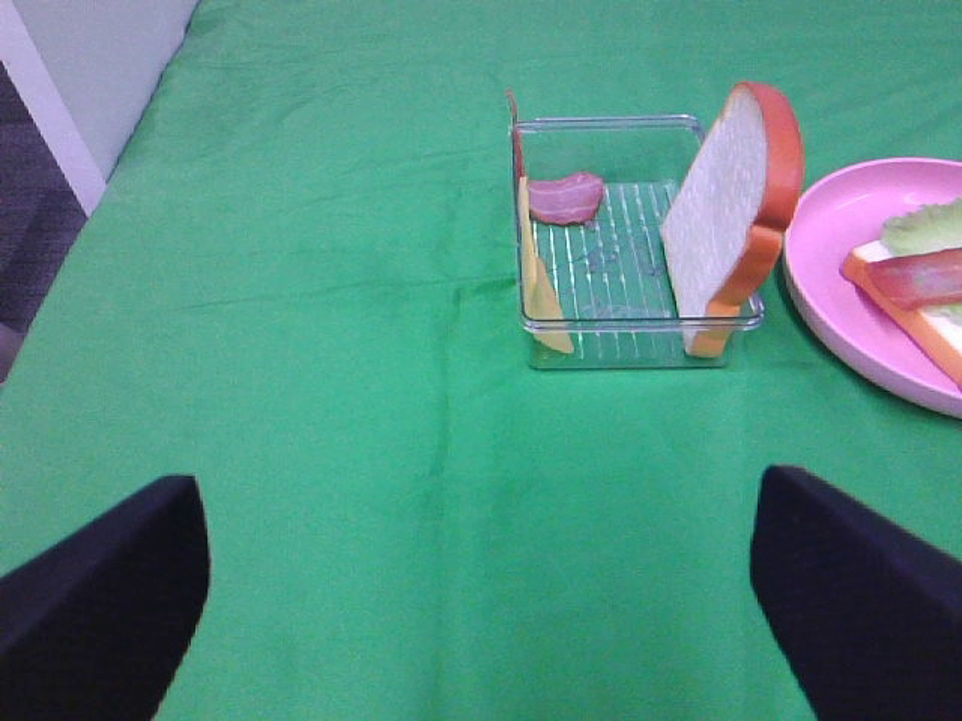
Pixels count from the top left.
Q: The distance from the gripper fingertips to the bread slice at [732, 209] is what? In centimetres, please. Round it.
A: 32 cm
Q: The bacon strip at [926, 278]: left or right of the hand?
A: right
Q: camera to the bacon strip at [926, 278] distance pls
In centimetres, please. Round it.
A: 44 cm
